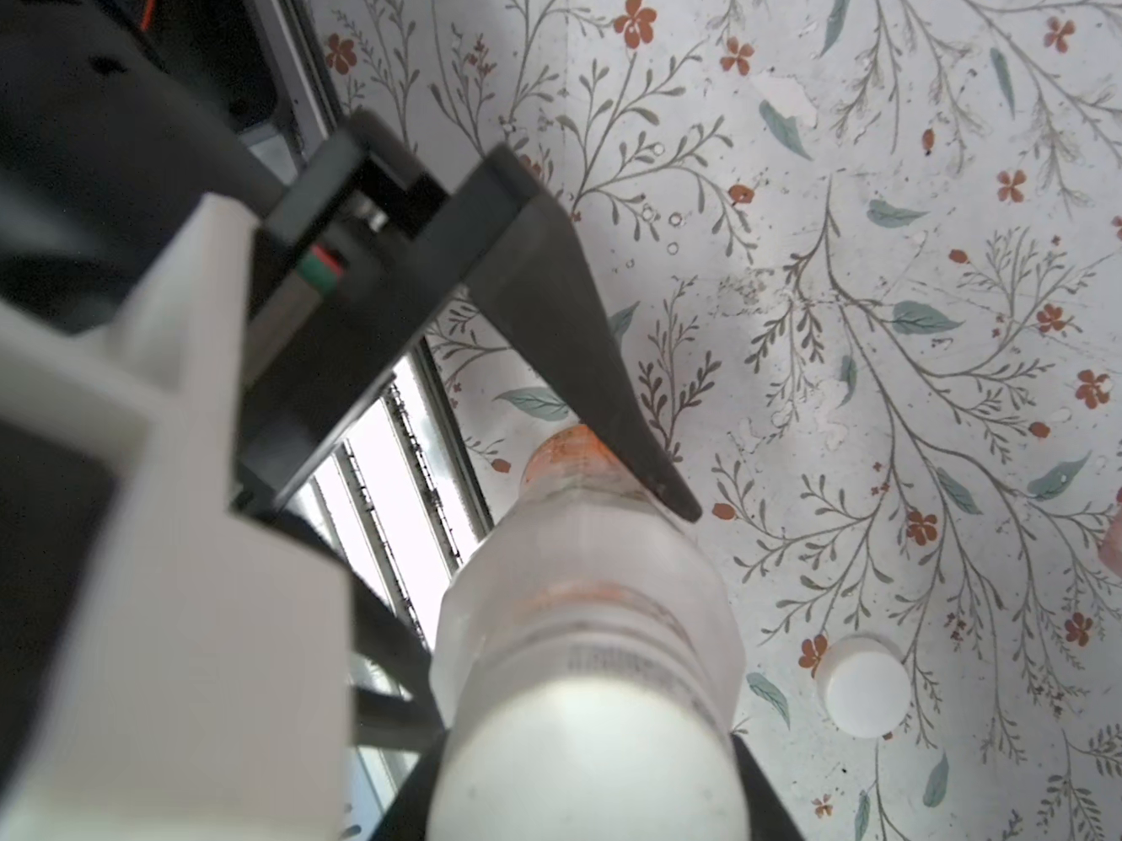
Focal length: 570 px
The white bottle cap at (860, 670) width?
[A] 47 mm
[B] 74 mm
A

